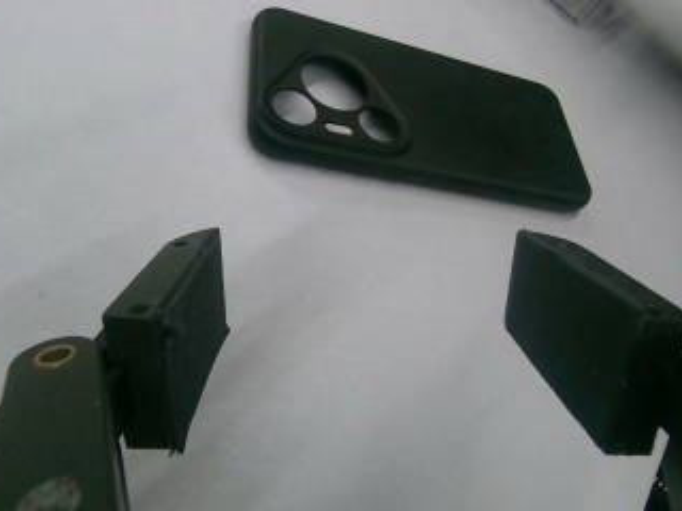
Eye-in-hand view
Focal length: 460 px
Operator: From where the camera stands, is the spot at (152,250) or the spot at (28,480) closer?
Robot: spot at (28,480)
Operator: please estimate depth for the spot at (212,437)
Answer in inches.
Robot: 5.0
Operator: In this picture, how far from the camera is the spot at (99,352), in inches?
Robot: 2.7
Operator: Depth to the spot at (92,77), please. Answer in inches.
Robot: 6.4
